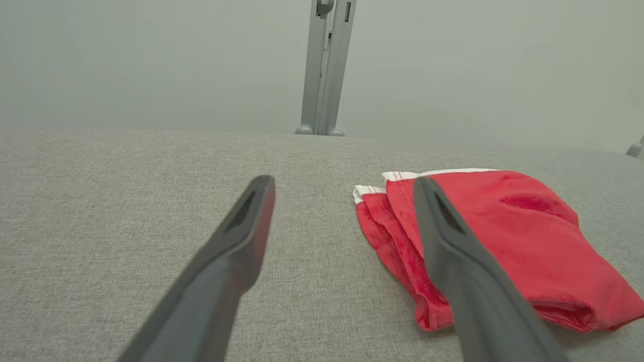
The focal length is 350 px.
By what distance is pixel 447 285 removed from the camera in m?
0.086

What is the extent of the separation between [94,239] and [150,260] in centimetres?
4.9

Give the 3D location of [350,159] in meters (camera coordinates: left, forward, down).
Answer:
(-0.033, 0.400, -0.026)

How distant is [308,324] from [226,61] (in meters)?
0.589

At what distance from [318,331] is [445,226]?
0.494 ft

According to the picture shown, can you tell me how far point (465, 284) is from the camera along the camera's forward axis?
77mm

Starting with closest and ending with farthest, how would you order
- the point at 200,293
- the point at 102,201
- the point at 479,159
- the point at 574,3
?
the point at 200,293 < the point at 102,201 < the point at 479,159 < the point at 574,3

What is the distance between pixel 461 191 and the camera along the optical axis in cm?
28.5

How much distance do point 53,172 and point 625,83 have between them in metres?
1.205

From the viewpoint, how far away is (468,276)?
0.078 metres

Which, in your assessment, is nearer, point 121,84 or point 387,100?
point 121,84

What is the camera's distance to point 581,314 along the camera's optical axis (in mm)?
199

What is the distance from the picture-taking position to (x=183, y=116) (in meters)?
0.721

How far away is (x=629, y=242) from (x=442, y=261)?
14.54 inches

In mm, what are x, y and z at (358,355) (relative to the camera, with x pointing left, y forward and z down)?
(-22, 205, 102)

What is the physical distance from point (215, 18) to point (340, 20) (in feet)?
0.768

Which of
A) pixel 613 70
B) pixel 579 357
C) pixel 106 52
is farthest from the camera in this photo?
pixel 613 70

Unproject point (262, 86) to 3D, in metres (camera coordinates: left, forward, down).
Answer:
(0.123, 0.715, -0.197)

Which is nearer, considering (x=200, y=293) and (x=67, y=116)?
(x=200, y=293)

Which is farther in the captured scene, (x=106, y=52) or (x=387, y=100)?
(x=387, y=100)

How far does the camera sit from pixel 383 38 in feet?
2.263

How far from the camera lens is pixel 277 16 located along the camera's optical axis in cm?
64.4

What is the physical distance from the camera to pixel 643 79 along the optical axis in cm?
85.8
